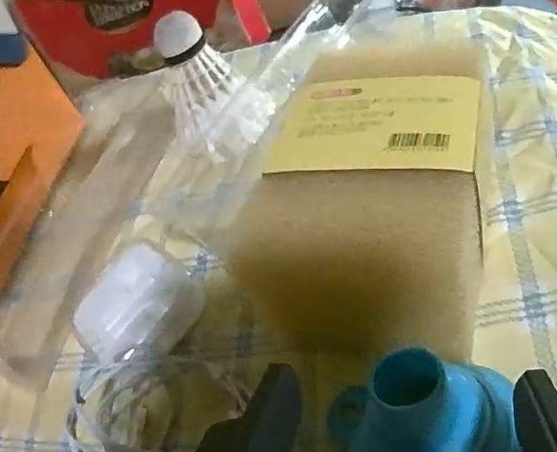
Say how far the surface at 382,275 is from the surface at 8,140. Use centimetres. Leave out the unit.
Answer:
27.9
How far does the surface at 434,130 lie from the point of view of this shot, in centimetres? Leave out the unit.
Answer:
17.2
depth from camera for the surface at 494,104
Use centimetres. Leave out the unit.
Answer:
25.4
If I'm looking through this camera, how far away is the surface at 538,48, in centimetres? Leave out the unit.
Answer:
27.7
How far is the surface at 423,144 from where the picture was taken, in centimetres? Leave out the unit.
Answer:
16.9
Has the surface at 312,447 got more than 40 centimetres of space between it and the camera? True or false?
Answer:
False.
